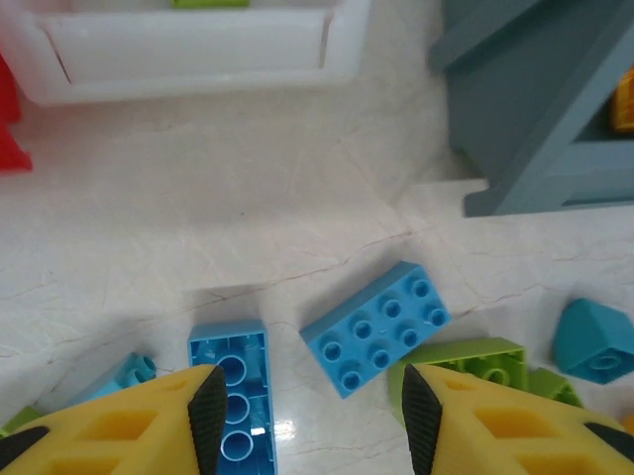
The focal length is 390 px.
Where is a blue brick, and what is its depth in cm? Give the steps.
Pixel: (592, 346)
Opposite edges: (586, 379), (608, 306)
Apparent span = √((608 − 586)² + (379 − 306)²) = 76 px
True span ≈ 4.1 cm
Depth = focal length × true span / apparent span = 390 × 4.1 / 76 = 21.0 cm
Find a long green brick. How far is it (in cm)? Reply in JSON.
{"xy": [549, 385], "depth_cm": 19.7}
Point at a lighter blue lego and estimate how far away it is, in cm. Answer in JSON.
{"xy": [137, 368], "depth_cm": 15.7}
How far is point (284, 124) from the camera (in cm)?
18.0
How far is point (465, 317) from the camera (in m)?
0.20
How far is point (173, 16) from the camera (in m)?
0.13
